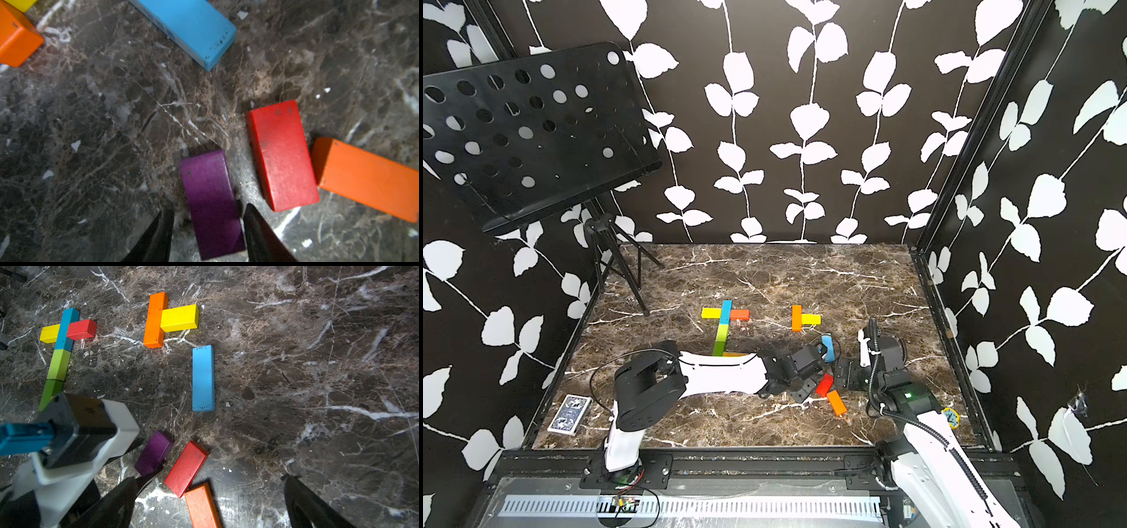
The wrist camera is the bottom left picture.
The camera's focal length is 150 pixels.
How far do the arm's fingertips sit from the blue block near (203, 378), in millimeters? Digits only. 133
